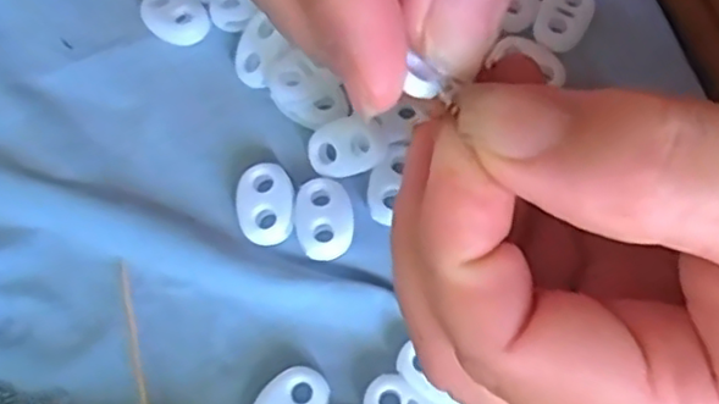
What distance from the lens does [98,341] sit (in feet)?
0.630

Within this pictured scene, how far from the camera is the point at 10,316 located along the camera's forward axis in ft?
0.642

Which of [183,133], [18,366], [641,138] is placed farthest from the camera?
[183,133]

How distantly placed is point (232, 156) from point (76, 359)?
0.216ft

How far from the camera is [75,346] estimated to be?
191mm

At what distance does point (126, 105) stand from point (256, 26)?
4.4cm

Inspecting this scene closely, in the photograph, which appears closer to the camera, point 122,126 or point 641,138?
point 641,138

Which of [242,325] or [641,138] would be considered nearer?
[641,138]

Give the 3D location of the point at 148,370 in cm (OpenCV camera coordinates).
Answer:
(-5.3, 4.2, 19.0)

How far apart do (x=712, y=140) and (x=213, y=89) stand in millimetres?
143

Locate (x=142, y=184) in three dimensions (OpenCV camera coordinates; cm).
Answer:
(-5.8, -0.5, 20.3)

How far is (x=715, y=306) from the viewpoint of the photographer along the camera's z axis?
0.386ft

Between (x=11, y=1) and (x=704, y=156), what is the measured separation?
197 millimetres

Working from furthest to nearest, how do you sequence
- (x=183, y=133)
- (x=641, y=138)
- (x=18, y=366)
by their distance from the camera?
(x=183, y=133) → (x=18, y=366) → (x=641, y=138)

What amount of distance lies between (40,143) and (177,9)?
0.174ft

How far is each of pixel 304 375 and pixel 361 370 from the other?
1.5 centimetres

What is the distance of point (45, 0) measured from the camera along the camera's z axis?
22.3 cm

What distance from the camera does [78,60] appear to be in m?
0.218

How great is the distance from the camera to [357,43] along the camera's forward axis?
0.118 meters

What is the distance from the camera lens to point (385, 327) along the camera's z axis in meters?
0.190

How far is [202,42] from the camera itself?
0.710 ft

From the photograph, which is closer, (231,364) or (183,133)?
(231,364)

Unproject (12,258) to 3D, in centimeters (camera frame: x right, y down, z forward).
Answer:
(-9.1, 1.5, 19.9)
